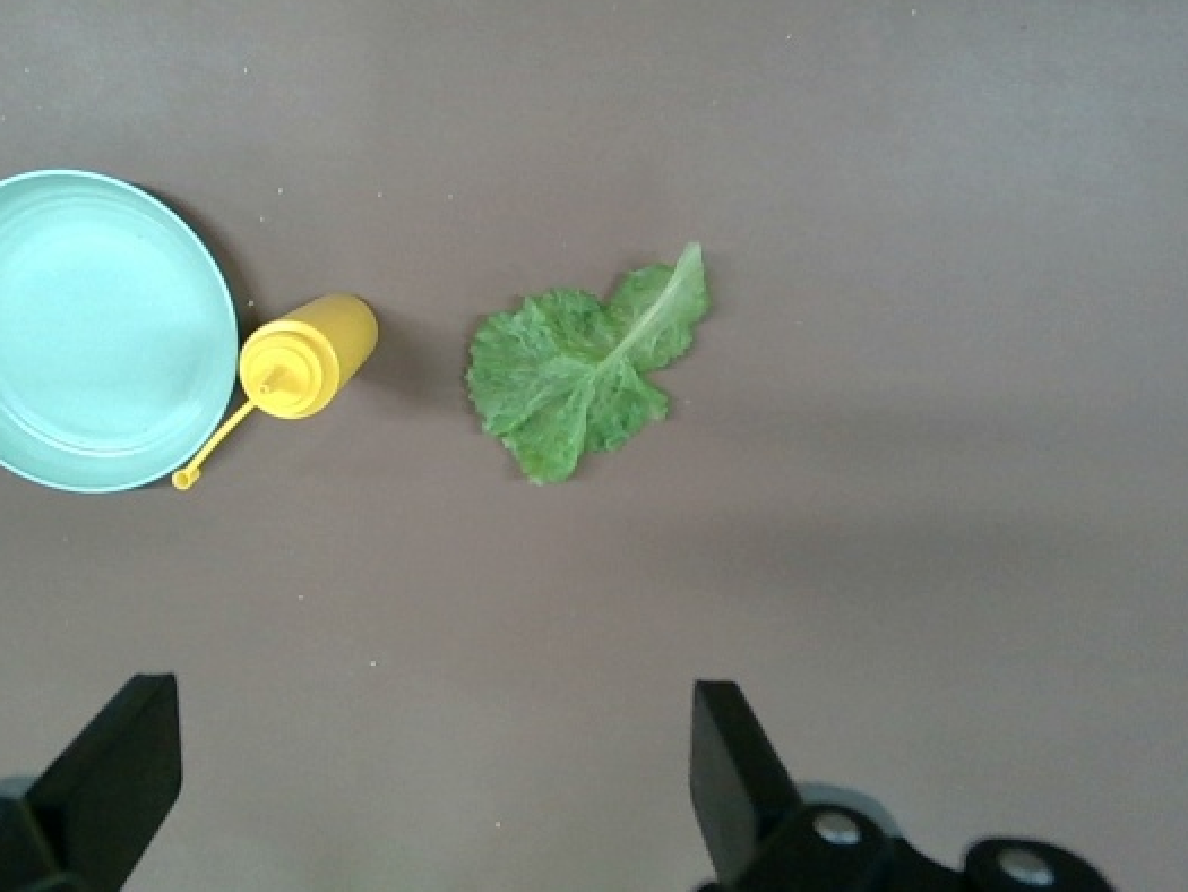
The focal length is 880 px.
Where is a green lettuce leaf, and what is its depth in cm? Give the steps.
Pixel: (557, 388)
Endpoints: (479, 410), (692, 340)
Apparent size = sqrt((692 - 479)^2 + (410 - 340)^2) = 224 px
Real size ≈ 13.8 cm
Distance = focal length * real size / apparent size = 880 * 13.8 / 224 = 54.2 cm
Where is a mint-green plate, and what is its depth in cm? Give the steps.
Pixel: (75, 309)
Endpoints: (75, 170), (75, 490)
Apparent size = 490 - 170 = 320 px
Real size ≈ 19.7 cm
Distance = focal length * real size / apparent size = 880 * 19.7 / 320 = 54.2 cm
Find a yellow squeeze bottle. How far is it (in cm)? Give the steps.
Pixel: (302, 356)
Endpoints: (243, 348), (285, 418)
Apparent size = sqrt((285 - 243)^2 + (418 - 348)^2) = 82 px
Real size ≈ 3.7 cm
Distance = focal length * real size / apparent size = 880 * 3.7 / 82 = 39.7 cm
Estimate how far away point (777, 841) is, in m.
0.10
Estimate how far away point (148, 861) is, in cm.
63.5
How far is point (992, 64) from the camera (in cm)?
51.0
